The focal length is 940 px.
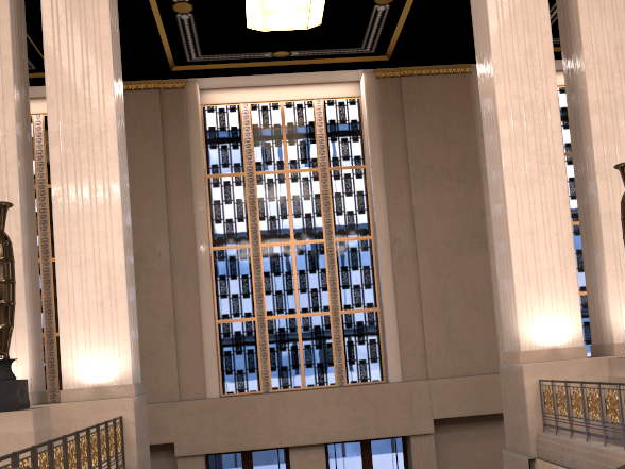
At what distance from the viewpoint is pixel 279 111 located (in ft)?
57.8

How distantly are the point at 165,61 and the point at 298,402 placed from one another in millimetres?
6181

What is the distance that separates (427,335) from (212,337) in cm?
380

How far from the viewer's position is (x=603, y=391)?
25.3 feet

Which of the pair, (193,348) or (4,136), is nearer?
(4,136)

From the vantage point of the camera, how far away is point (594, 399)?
26.0 ft

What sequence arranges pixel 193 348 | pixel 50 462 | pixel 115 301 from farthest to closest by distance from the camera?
pixel 193 348
pixel 115 301
pixel 50 462

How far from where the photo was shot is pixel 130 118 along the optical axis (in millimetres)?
16780

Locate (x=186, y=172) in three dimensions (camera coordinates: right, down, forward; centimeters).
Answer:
(-222, -108, 1674)

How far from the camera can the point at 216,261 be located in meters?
17.2

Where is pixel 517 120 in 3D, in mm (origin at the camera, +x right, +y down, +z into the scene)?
(2231, -1236, 10177)

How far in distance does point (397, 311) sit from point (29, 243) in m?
8.04

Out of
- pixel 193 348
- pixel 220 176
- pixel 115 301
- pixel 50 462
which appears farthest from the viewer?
pixel 220 176

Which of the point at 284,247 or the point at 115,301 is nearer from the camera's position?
the point at 115,301

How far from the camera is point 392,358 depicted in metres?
16.5

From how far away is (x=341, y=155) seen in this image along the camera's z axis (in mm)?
17572

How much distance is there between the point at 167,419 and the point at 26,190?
673cm

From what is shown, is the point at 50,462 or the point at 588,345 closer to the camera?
the point at 50,462

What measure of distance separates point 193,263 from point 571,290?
8174mm

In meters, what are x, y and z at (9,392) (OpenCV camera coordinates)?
(-2.59, 1.36, 8.08)

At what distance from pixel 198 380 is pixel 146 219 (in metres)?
2.94

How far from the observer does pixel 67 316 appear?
9.64 meters

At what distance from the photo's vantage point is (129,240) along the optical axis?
33.4ft
